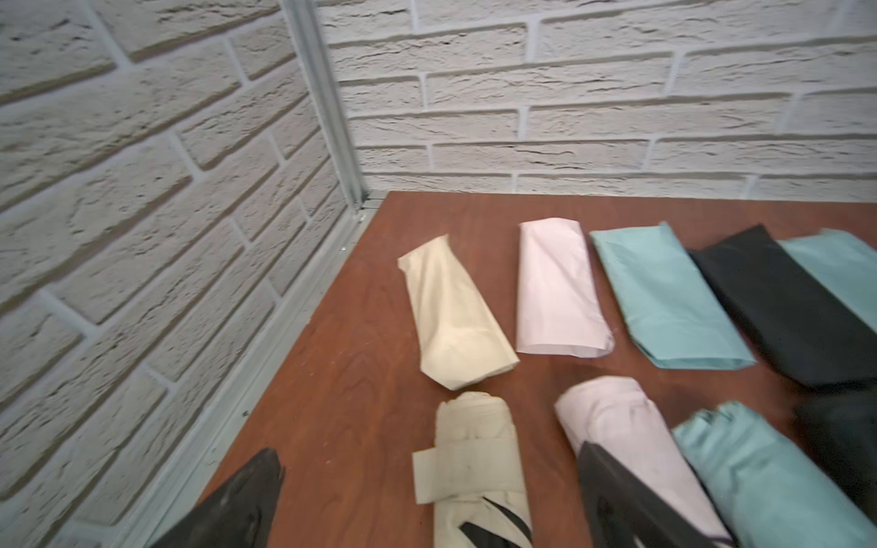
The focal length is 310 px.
Operator: At what distance from the camera does the beige umbrella appear?
Robot: 20.5 cm
Operator: Where does the beige sleeve sit laterally compared with the fingertips?
Robot: right 2.0 cm
Operator: What's the depth of the beige sleeve in this frame?
Robot: 30.9 cm
